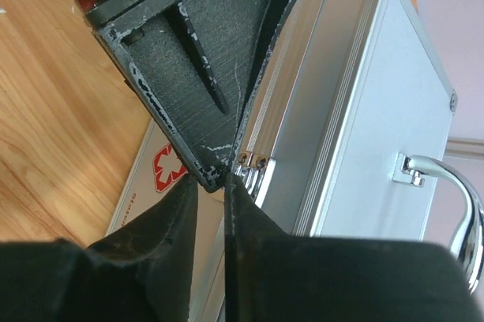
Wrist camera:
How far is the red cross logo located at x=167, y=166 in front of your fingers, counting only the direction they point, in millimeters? 55
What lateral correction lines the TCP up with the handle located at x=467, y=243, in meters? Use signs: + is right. 0.127
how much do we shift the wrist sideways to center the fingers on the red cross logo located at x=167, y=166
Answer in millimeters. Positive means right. -30
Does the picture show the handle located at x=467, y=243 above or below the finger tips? below
